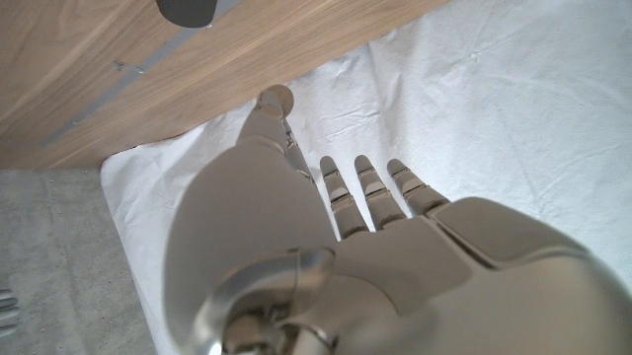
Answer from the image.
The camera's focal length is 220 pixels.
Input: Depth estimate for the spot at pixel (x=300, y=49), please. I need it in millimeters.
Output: 455 millimeters
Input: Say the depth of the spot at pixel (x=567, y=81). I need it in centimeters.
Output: 38.2 centimeters
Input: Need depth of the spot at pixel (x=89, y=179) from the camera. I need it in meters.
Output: 0.783 meters
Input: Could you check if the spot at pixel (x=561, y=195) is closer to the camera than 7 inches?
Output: nope
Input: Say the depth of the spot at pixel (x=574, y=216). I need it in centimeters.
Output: 41.4 centimeters
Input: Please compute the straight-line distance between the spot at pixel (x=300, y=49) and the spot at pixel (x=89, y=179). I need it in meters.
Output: 0.882 meters
